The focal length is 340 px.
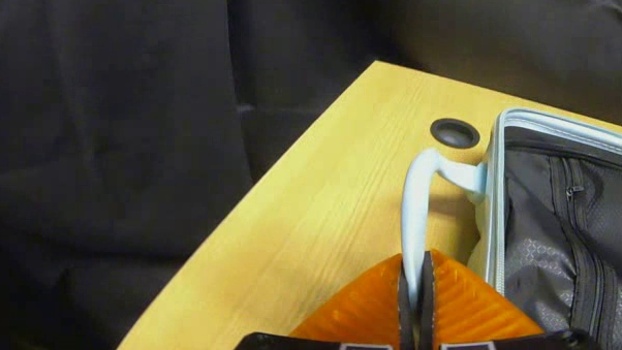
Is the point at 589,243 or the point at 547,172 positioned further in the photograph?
the point at 547,172

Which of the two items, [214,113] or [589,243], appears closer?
[589,243]

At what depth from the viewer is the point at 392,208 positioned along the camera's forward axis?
21.9 centimetres

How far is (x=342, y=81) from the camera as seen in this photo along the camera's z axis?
47.3cm

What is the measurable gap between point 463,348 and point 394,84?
0.344 meters

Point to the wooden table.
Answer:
[299,225]

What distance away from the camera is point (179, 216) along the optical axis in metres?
0.572

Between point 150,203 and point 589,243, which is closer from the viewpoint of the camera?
point 589,243

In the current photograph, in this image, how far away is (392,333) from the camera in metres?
0.089

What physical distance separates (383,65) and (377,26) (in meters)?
0.063

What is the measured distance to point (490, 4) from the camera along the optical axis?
0.292 m

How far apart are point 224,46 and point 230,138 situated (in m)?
0.169

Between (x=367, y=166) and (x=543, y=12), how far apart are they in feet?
0.978

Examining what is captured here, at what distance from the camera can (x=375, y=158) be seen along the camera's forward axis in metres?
0.256

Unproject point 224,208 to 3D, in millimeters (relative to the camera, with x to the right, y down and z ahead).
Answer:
(-166, 74, 610)

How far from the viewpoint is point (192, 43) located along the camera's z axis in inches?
16.14

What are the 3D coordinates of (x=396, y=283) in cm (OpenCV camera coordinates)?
(2.9, 4.8, 11.6)

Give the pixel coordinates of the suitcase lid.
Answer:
(587,256)

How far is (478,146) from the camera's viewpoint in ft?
0.894
